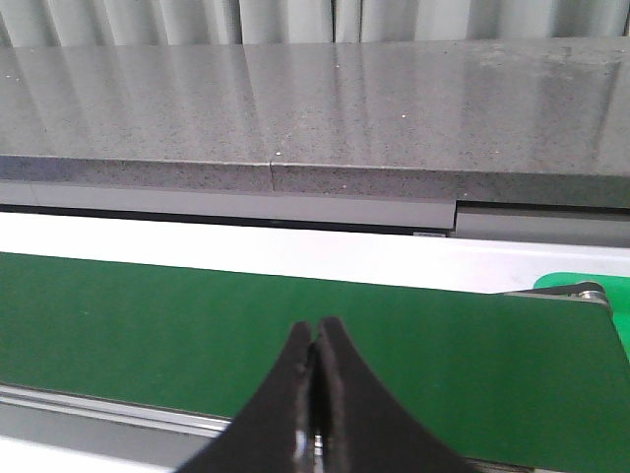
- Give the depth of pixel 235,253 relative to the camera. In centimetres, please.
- 59.3 cm
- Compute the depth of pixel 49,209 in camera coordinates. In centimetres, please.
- 70.7 cm
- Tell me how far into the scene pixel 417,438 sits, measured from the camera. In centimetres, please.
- 6.8 cm
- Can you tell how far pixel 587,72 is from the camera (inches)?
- 31.6 in
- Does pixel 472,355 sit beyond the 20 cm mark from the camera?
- yep
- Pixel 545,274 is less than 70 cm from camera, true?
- yep
